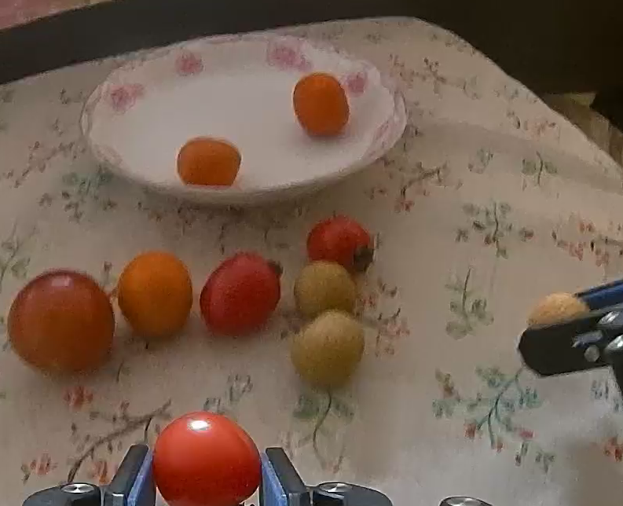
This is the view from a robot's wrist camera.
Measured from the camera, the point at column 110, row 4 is 40.5 centimetres away.
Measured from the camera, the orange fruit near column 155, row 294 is 22.6 centimetres away.
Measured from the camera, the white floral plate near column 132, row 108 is 34.6 centimetres away.
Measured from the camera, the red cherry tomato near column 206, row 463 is 13.2 centimetres away.
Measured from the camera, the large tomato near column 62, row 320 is 20.2 centimetres away.
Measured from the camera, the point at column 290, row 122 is 35.4 centimetres away.
